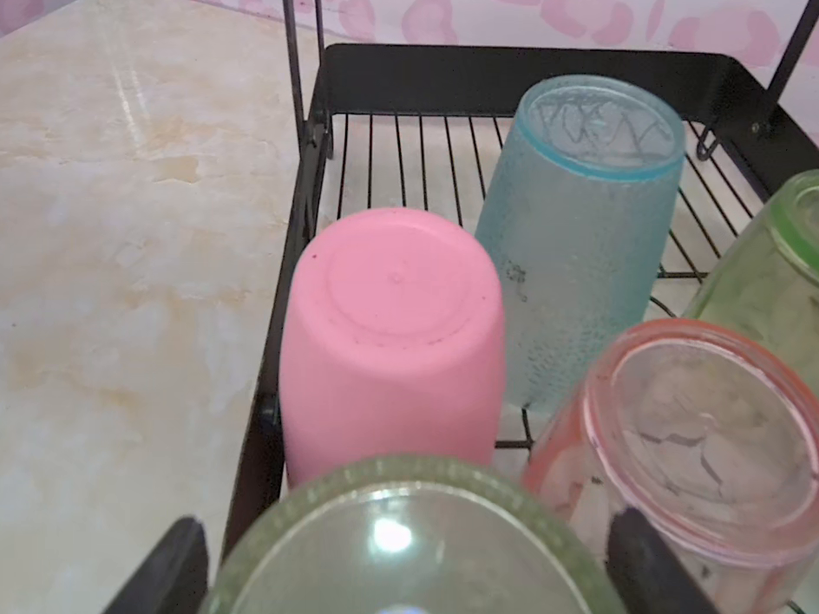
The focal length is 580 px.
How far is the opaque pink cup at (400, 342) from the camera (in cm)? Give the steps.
True size: about 6.1 cm
Edges: (281, 353), (504, 333)
Apparent size = sqrt((504 - 281)^2 + (353 - 333)^2) = 224 px
Depth = focal length * true size / apparent size = 580 * 6.1 / 224 = 15.8 cm
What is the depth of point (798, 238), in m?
0.203
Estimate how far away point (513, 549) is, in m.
0.077
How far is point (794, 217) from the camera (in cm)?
20.9
